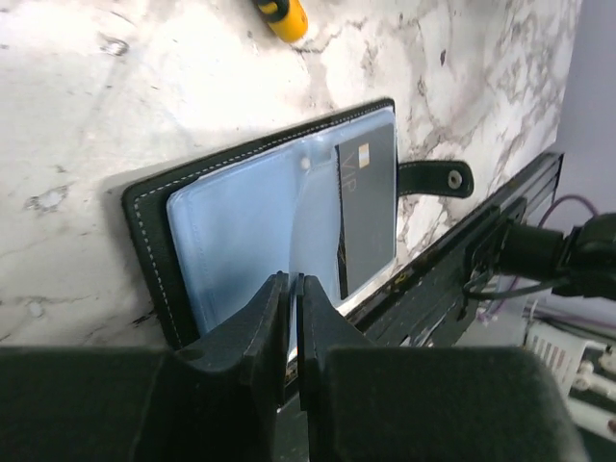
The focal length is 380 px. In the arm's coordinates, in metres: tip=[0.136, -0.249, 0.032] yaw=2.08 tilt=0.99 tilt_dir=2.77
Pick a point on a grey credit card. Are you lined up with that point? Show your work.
Grey credit card: pixel (367, 158)
Spot straight below the gripper: (267, 273)
Offset right in the image ≈ 0.067 m
Offset up in the image ≈ 0.042 m
Image right, in the arm's axes = (cos(yaw), sin(yaw)) = (cos(2.08), sin(2.08)) = (-0.487, 0.873)
Image up, in the arm's axes = (-sin(yaw), cos(yaw)) = (-0.873, -0.487)
Move = offset right × image right + offset up × image up = 0.067 × (-0.487, 0.873) + 0.042 × (-0.873, -0.487) = (-0.069, 0.038) m
New position = tip + move = (0.136, -0.249) + (-0.069, 0.038) = (0.067, -0.211) m
Distance to move = √((-0.069)² + 0.038²) = 0.079 m
Lined up (within 0.02 m)? 0.079 ≥ 0.02, so no
